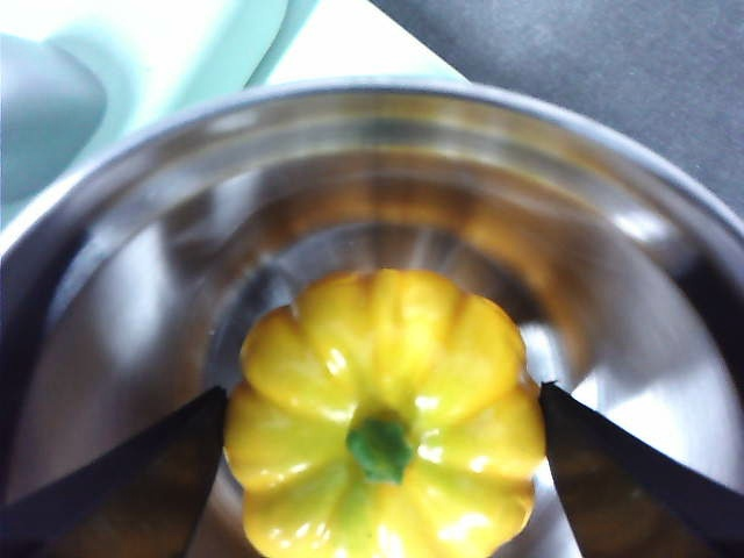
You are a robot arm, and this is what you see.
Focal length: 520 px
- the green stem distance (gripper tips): 1 inch
